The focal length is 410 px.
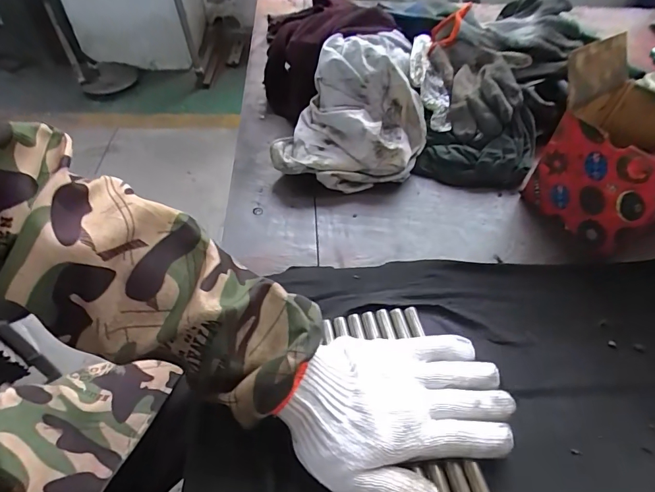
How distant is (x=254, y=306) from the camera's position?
271mm

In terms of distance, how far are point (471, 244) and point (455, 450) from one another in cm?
24.2

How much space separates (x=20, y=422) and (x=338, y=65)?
499mm

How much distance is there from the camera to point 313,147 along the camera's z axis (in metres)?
0.506

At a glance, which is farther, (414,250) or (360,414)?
(414,250)

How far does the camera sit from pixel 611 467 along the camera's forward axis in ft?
1.045

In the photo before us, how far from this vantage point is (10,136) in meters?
0.226

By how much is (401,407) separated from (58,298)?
0.238m

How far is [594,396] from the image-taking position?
13.97 inches

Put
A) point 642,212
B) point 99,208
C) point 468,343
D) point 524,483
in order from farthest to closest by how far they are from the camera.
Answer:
point 642,212 → point 468,343 → point 524,483 → point 99,208

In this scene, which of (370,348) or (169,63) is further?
(169,63)

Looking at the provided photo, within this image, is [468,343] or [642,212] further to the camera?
[642,212]

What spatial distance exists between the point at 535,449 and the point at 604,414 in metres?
0.075

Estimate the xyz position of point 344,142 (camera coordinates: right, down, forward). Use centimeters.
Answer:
(2.2, -13.0, 50.9)

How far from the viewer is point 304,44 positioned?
56.6 centimetres

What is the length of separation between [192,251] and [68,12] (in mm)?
1855

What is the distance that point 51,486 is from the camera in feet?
1.133

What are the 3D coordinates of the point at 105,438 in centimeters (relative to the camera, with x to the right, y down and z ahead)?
(-20.6, 17.9, 37.7)

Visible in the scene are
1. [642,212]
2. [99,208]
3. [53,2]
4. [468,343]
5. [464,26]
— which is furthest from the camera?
[53,2]

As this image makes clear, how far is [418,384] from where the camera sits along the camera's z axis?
12.54 inches

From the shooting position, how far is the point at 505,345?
0.383 metres

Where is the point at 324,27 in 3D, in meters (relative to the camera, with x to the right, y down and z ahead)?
(-0.004, -0.315, 0.586)

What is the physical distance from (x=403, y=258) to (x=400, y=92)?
8.61 inches
